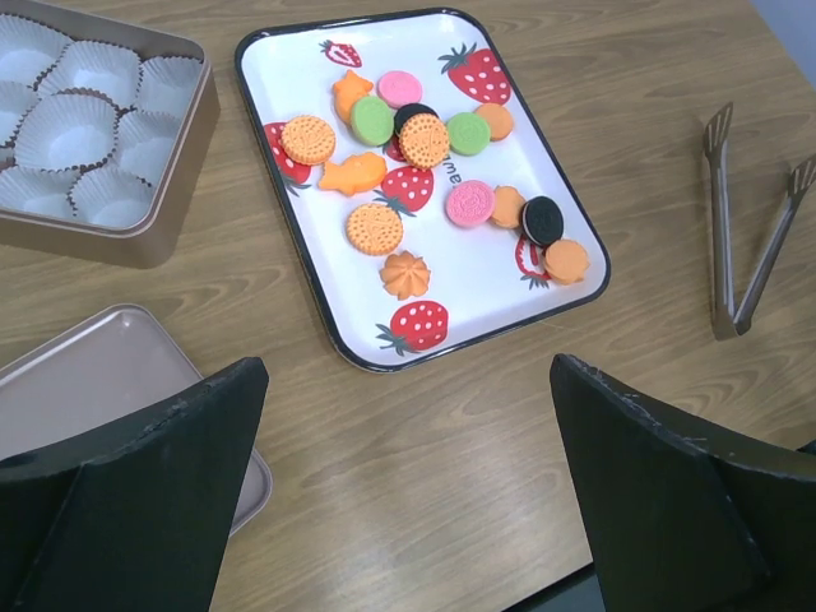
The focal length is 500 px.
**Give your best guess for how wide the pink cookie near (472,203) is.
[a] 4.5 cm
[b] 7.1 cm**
[a]

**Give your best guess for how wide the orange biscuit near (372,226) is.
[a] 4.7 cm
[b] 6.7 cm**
[a]

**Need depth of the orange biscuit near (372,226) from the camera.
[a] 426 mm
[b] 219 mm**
[a]

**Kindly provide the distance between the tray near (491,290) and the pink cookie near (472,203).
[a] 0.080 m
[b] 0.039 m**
[a]

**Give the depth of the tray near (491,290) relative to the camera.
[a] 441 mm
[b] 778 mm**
[a]

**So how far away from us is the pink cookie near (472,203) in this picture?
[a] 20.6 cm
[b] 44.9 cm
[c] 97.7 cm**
[b]

